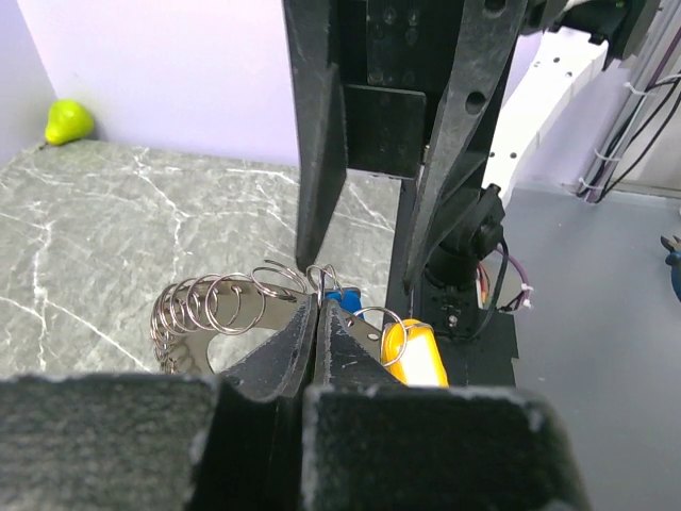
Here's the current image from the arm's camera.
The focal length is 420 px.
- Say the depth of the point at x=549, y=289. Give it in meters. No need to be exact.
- Around 0.55 meters.
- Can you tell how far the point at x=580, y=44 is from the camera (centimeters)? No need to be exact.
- I'd estimate 43 centimeters.
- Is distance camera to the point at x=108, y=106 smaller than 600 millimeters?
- Nope.
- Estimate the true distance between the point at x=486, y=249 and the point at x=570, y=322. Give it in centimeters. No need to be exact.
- Around 16 centimeters, point to point.
